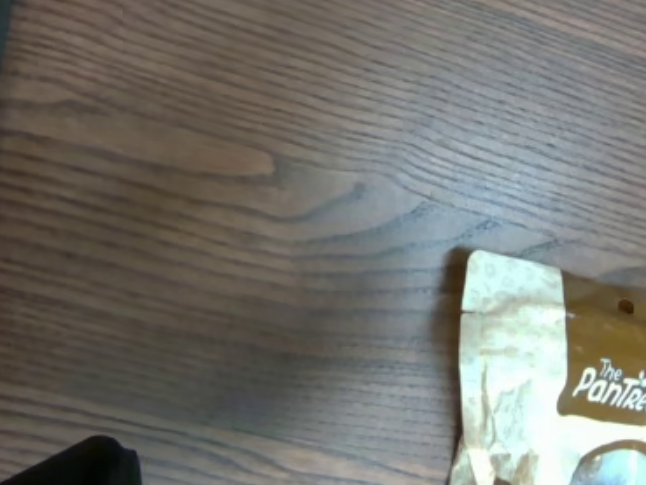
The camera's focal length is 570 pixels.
What is the distance between the camera and the spot at [410, 281]? (Unit: centimeters) Format: JSON
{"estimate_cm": 25.4}

What's the distance from my viewpoint to the spot at [177, 307]? (Unit: centimeters) Format: JSON
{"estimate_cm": 25.4}

What's the distance between the spot at [342, 349] and the spot at [321, 288]? (Unit: centimeters) Format: JSON
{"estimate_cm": 2.9}

Say how far the spot at [177, 307] is from the spot at [184, 149]. (Unit: centimeters) Format: JSON
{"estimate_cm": 6.7}

What's the depth of the spot at [328, 470] in this frame? (Unit: centimeters) Format: JSON
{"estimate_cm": 25.9}

How far off is the spot at [298, 55] from the spot at [410, 281]? (Unit: centimeters) Format: JSON
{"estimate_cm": 10.8}

Give me the depth of the spot at [342, 349]. (Unit: centimeters) Format: JSON
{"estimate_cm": 25.5}

What's the depth to the spot at [298, 55]? (Unit: centimeters) Format: JSON
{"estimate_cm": 24.9}

